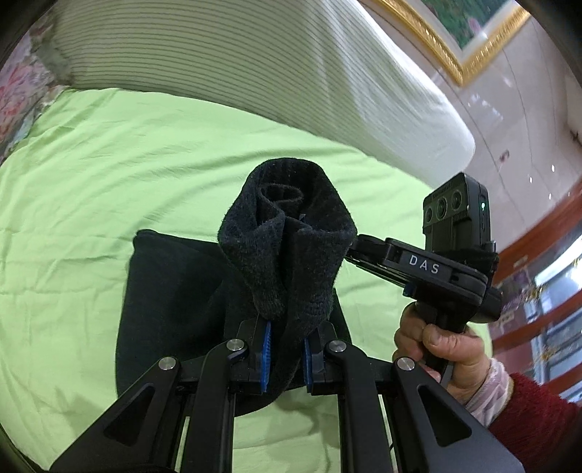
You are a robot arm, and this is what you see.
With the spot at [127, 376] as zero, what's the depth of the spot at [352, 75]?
The spot at [352, 75] is farther by 233 millimetres.
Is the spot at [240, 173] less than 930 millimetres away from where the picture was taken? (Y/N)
Y.
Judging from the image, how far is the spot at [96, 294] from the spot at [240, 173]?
They're about 297 millimetres apart.
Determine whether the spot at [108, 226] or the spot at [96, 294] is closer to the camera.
The spot at [96, 294] is the nearer one.
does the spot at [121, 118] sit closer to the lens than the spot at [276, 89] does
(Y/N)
Y.
